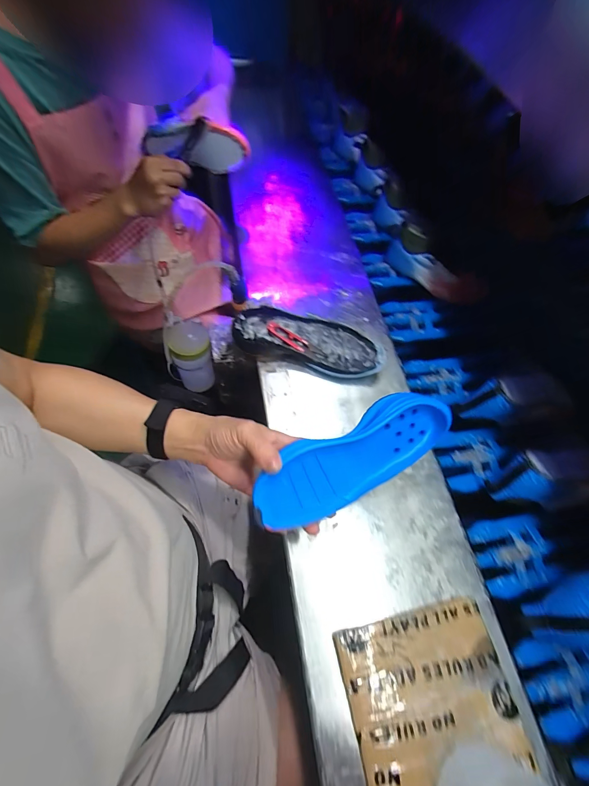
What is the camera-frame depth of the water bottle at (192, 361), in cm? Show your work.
Opposite edges: (185, 320), (196, 392)
Actual size across the view: about 14.3 cm
Apparent size = sqrt((196 - 185)^2 + (392 - 320)^2) = 73 px
Focal length: about 330 px
Distance from the camera = focal length * actual size / apparent size = 330 * 14.3 / 73 = 64.6 cm
